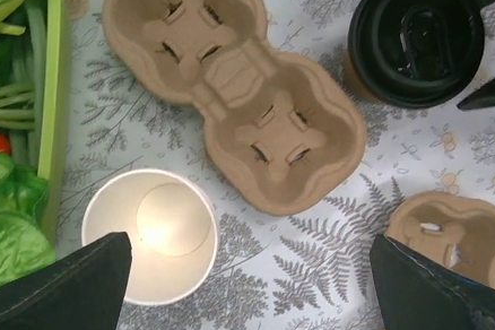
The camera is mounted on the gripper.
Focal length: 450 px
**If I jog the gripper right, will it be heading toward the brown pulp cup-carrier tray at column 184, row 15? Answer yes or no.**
no

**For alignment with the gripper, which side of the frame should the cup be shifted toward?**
right

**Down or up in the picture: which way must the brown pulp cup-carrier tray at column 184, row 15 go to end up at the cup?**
down

